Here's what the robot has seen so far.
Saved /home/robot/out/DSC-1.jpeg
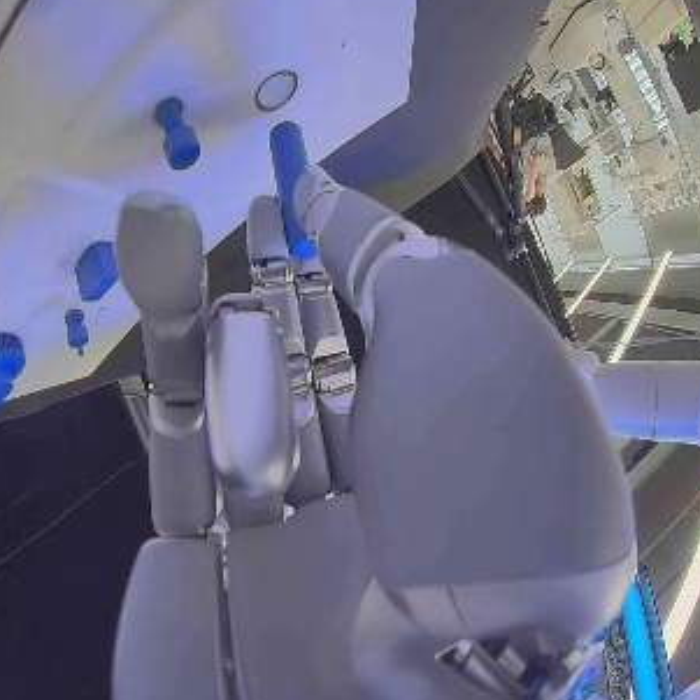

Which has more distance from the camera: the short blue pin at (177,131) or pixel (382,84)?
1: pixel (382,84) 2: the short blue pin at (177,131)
1
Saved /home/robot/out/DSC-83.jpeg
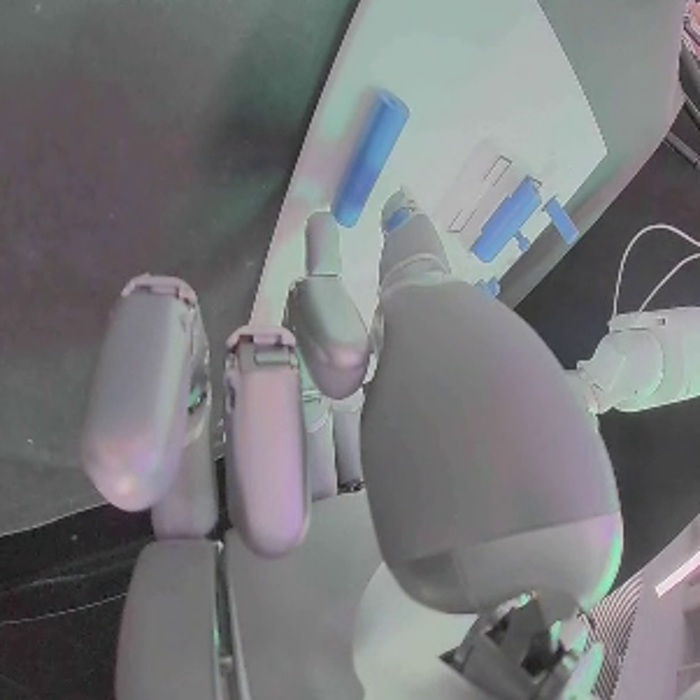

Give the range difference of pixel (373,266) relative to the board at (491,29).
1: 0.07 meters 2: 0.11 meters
2
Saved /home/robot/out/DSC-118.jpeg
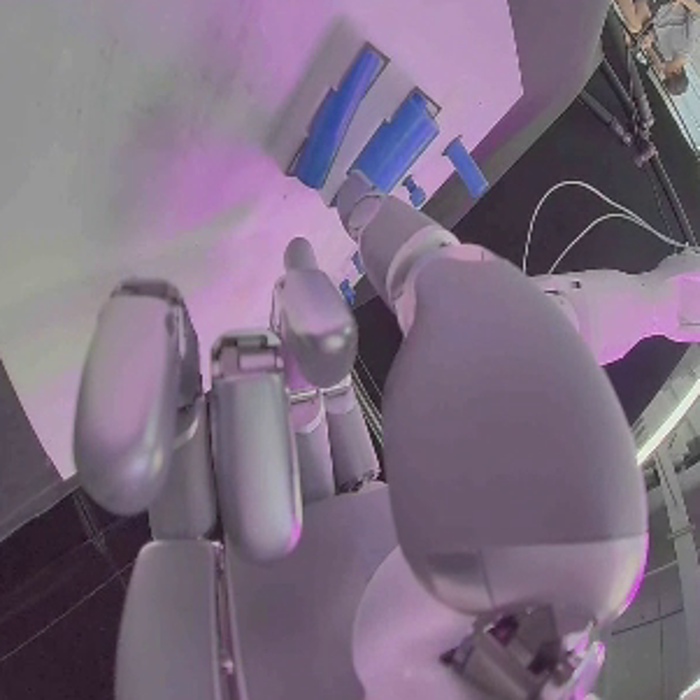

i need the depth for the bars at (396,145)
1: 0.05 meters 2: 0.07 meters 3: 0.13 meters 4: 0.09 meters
3
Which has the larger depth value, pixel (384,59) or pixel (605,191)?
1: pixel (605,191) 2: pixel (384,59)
1
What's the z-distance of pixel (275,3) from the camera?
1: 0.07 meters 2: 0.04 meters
1
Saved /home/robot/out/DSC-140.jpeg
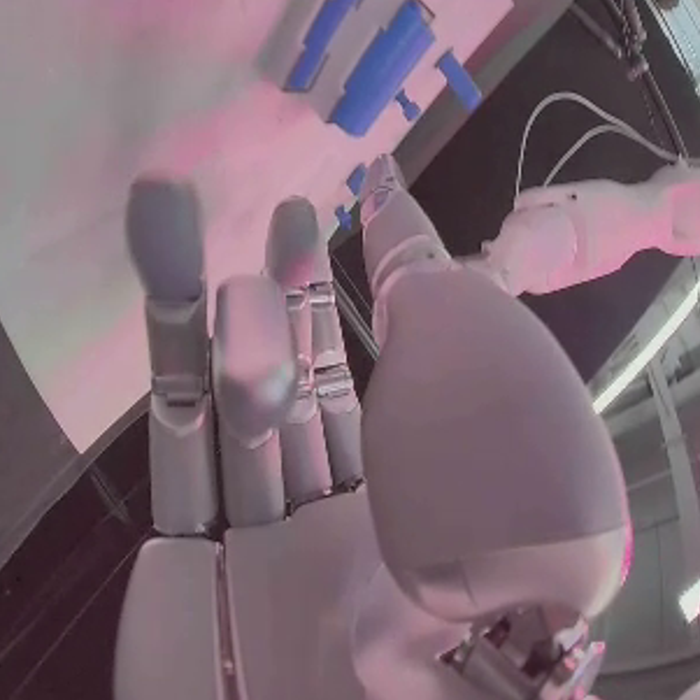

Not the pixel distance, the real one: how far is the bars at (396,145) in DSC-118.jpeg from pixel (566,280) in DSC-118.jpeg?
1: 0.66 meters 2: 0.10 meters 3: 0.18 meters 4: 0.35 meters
4
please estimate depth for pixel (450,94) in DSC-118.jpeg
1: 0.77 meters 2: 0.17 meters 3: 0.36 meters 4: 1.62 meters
2
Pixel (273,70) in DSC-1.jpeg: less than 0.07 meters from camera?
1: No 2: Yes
1
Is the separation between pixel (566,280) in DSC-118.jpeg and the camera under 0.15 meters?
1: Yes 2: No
2
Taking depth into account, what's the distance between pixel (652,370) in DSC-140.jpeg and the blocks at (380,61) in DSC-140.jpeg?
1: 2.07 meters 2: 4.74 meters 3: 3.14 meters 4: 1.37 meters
3
